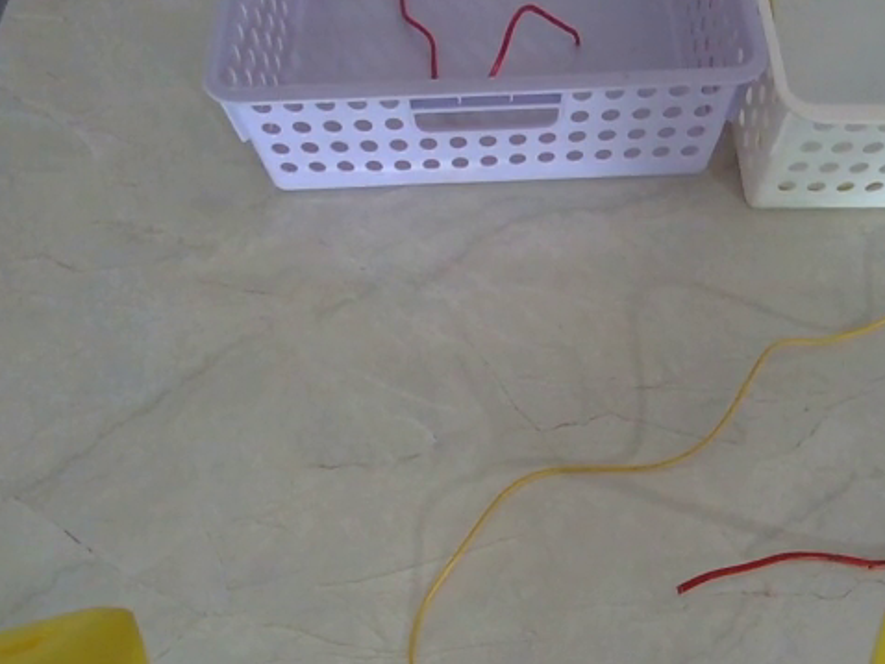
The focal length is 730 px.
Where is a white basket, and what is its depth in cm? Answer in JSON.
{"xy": [317, 67], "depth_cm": 43.3}
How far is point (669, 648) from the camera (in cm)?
29.8
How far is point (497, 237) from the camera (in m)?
0.383
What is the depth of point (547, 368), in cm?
35.2
